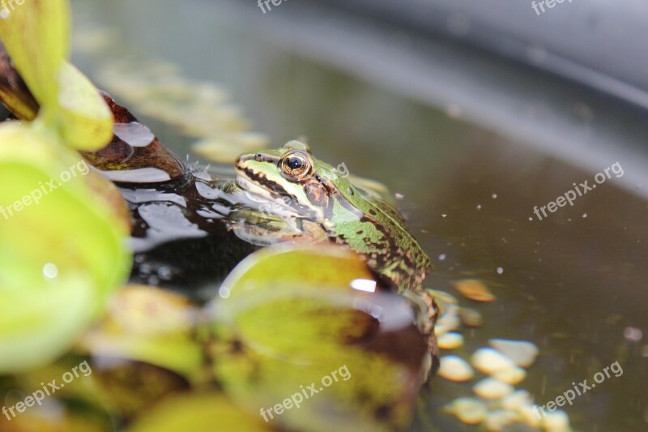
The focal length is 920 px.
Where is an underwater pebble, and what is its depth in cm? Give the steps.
Pixel: (516, 351)
Edges: (488, 341), (535, 357)
Size in the image = √((535 - 488)² + (357 - 341)²) = 50 px
Actual size ≈ 1.6 cm
Depth = focal length × actual size / size in the image = 920 × 1.6 / 50 = 29.4 cm
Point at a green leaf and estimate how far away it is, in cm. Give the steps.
Pixel: (316, 341)
Edges: (220, 292), (416, 391)
Size in the image = √((416 - 220)² + (391 - 292)²) = 220 px
Actual size ≈ 5.0 cm
Depth = focal length × actual size / size in the image = 920 × 5.0 / 220 = 20.9 cm
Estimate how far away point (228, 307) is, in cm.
20.0
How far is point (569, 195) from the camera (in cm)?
40.5
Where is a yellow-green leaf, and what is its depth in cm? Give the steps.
Pixel: (83, 112)
Edges: (66, 62), (95, 149)
Size in the image = √((95 - 66)² + (149 - 62)²) = 92 px
Actual size ≈ 2.2 cm
Depth = focal length × actual size / size in the image = 920 × 2.2 / 92 = 22.0 cm
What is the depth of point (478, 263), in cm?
33.5
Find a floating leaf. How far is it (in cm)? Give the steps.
Pixel: (198, 416)
Edges: (129, 427), (273, 429)
Size in the image = √((273 - 129)² + (429 - 427)²) = 144 px
Actual size ≈ 3.0 cm
Depth = focal length × actual size / size in the image = 920 × 3.0 / 144 = 19.2 cm
